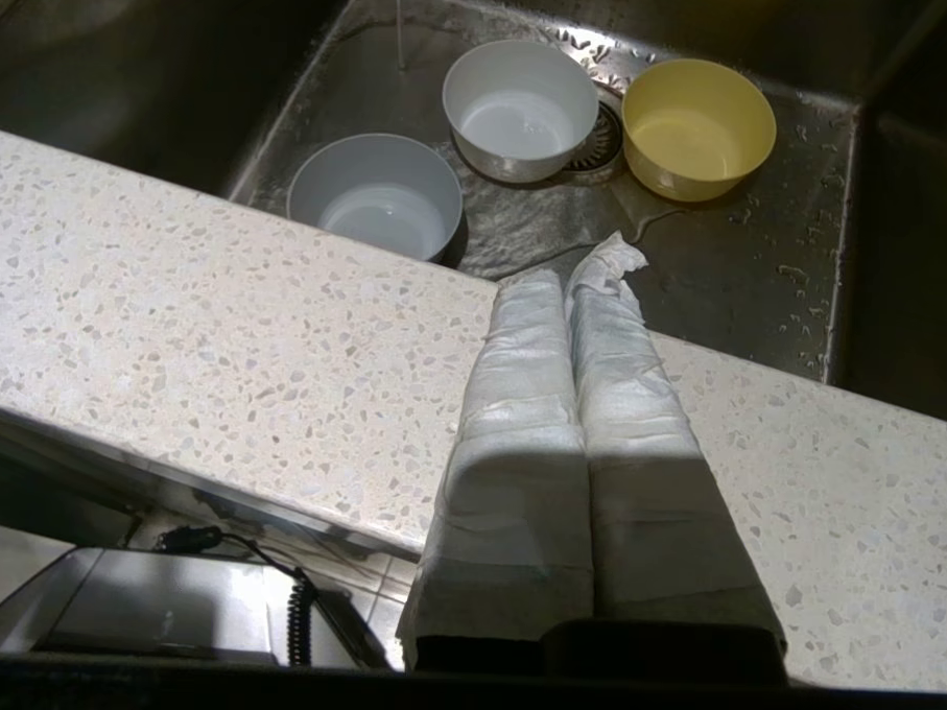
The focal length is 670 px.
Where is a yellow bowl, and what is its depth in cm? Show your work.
Pixel: (696, 113)
Edges: (626, 135), (775, 123)
Apparent span = √((775 − 626)² + (135 − 123)²) = 149 px
Real span ≈ 11.4 cm
Distance = focal length × real span ÷ apparent span = 670 × 11.4 ÷ 149 = 51.3 cm
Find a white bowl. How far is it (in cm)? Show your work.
Pixel: (376, 191)
Edges: (302, 164), (460, 213)
Apparent span = √((460 − 302)² + (213 − 164)²) = 165 px
Real span ≈ 12.0 cm
Distance = focal length × real span ÷ apparent span = 670 × 12.0 ÷ 165 = 48.7 cm
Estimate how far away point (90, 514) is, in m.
0.825
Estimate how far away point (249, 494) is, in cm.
21.2
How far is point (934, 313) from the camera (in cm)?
38.8
